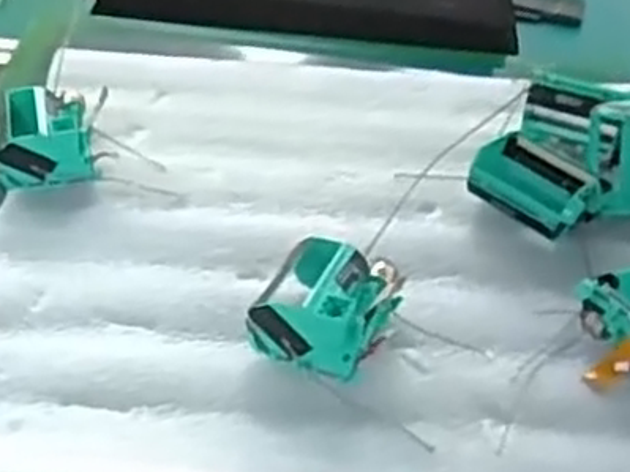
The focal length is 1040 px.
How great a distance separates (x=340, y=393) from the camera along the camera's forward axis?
49.4cm

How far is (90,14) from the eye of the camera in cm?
83.3

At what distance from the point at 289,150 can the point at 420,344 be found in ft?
0.676

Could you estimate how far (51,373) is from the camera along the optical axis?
1.619 ft

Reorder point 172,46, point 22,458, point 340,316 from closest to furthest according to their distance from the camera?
point 22,458 → point 340,316 → point 172,46

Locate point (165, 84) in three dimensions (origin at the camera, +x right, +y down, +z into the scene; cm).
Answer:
(-10.6, -10.7, 73.2)

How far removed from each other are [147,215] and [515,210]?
21.5cm

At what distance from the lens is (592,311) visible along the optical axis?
1.778 feet

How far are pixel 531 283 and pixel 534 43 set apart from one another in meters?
0.449

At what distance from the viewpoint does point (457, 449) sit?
47.8 centimetres

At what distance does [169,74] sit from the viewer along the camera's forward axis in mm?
746

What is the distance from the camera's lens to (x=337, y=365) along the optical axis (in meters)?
0.494

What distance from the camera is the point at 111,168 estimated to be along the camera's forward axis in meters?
0.628

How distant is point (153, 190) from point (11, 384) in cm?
17.5

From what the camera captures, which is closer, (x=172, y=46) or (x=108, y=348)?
(x=108, y=348)

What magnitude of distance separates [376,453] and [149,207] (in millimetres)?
221

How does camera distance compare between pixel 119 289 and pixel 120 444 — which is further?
pixel 119 289

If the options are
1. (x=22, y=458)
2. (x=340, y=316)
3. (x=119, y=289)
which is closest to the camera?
(x=22, y=458)

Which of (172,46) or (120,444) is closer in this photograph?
(120,444)

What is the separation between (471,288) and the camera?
1.882ft

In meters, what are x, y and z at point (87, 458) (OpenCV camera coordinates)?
(-0.099, 0.096, 0.447)

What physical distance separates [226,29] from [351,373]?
43.6cm

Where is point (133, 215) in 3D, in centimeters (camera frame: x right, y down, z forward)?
(-10.6, -1.2, 60.2)
